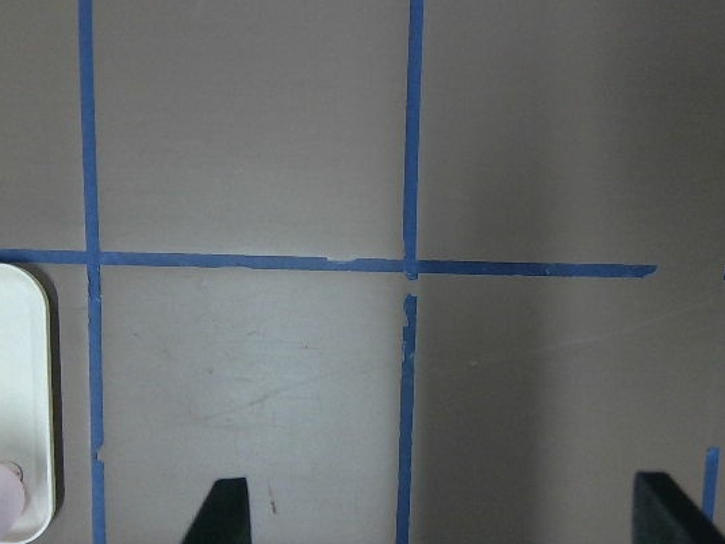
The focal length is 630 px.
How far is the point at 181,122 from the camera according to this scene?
46.8 cm

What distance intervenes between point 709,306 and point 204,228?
1.269 feet

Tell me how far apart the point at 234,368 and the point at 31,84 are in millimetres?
258

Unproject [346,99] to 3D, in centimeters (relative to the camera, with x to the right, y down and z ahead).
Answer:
(-1.1, -12.7, 46.0)

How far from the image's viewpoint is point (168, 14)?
1.505 ft

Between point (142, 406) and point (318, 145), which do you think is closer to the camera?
point (318, 145)

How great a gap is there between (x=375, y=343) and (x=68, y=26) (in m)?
0.324

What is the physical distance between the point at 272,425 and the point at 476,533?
183 millimetres

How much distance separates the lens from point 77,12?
462mm

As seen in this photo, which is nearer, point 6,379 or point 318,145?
point 318,145

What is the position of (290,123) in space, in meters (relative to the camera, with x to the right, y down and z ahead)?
(-0.053, -0.109, 0.464)

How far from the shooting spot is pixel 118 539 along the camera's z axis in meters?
0.512

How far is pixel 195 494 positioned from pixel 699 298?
1.377 feet

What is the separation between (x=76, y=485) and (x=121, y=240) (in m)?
0.200

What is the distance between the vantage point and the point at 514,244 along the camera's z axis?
468 millimetres

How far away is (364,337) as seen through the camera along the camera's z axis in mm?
482

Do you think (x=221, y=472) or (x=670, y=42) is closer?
(x=670, y=42)

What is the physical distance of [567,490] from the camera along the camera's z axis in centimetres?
49.0

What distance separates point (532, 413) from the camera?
1.585ft

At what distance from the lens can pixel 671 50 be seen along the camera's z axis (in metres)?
0.445

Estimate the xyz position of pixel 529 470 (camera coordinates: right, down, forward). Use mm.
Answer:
(131, 156, 489)
